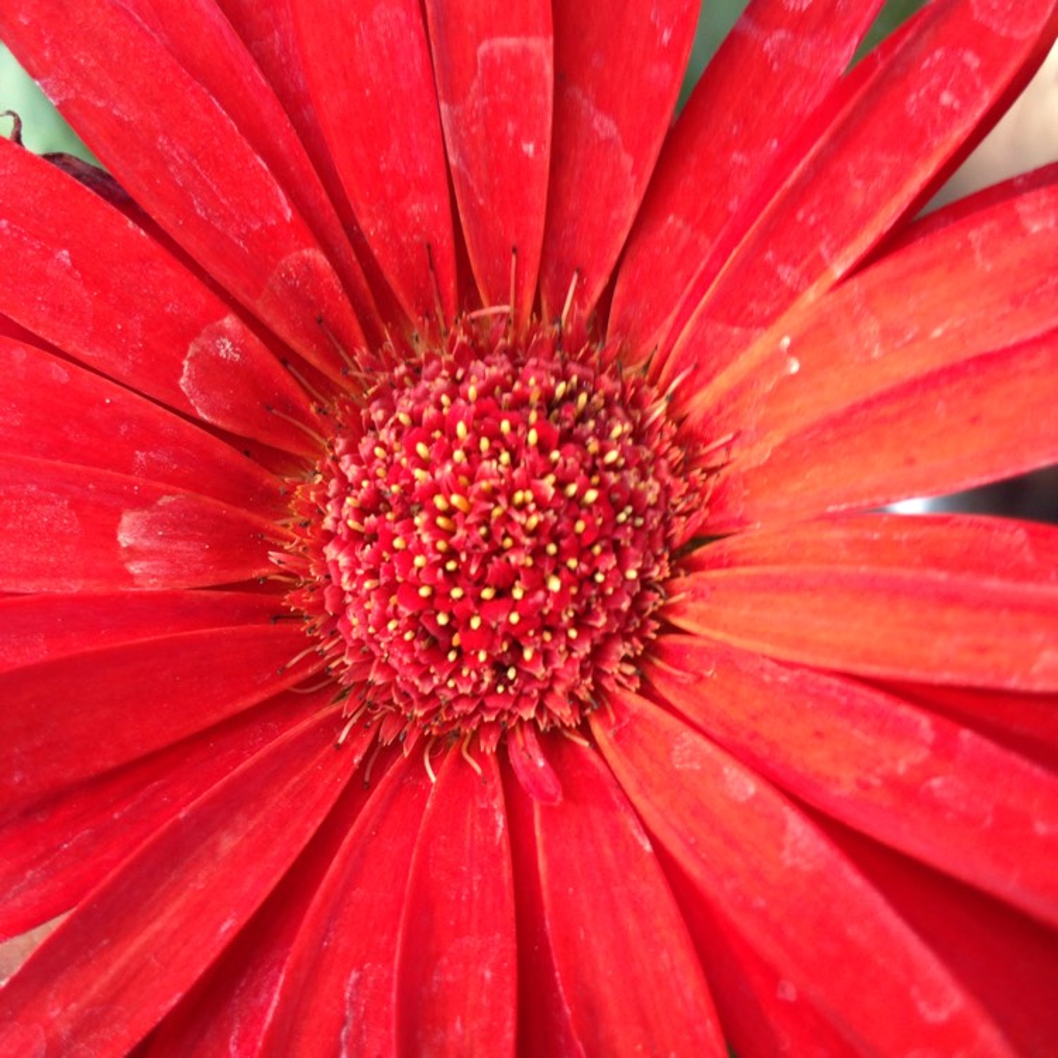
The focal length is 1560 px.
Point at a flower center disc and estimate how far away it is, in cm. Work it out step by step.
Location: (491, 535)
Endpoints: (390, 738), (588, 349)
Size in pixels = √((588 − 390)² + (738 − 349)²) = 436 px
Physical size ≈ 2.6 cm
Distance from the camera = focal length × physical size / size in pixels = 1560 × 2.6 / 436 = 9.3 cm
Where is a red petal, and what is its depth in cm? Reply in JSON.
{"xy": [532, 765], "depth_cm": 8.9}
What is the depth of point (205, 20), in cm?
8.6
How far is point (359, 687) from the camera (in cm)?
9.4
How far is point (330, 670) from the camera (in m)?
0.095
